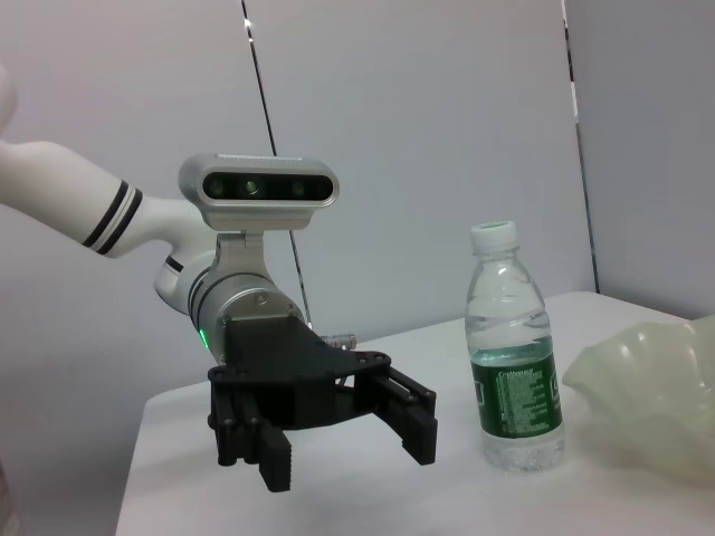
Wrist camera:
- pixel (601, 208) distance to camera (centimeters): 88.7
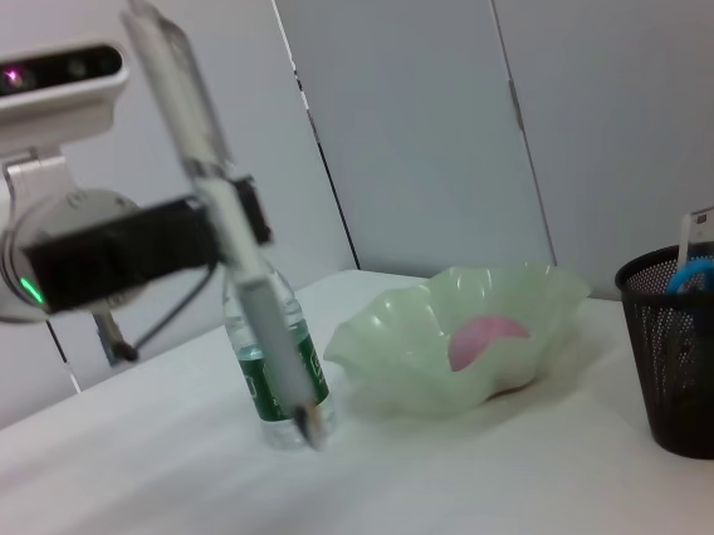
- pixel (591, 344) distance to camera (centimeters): 60.9
